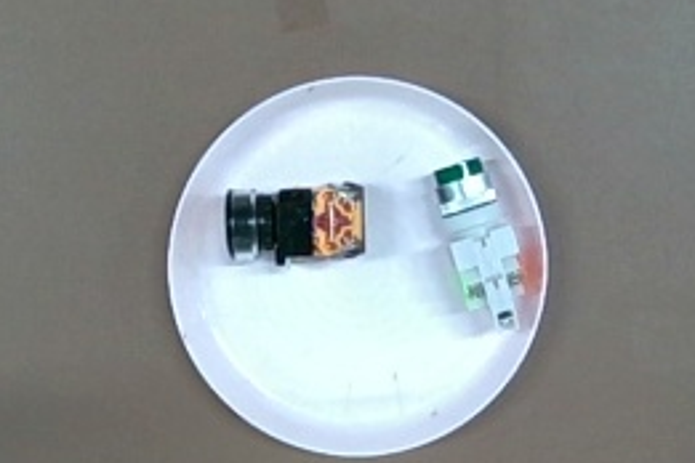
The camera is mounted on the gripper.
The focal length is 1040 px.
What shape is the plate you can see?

Round

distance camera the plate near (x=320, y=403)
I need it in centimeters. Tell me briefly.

Depth: 52.4 cm.

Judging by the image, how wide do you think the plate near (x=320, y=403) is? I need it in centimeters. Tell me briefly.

I'd say 18.5 cm.

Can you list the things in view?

A white plate and two push-button switch-like parts

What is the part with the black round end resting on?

It is resting on the white plate.

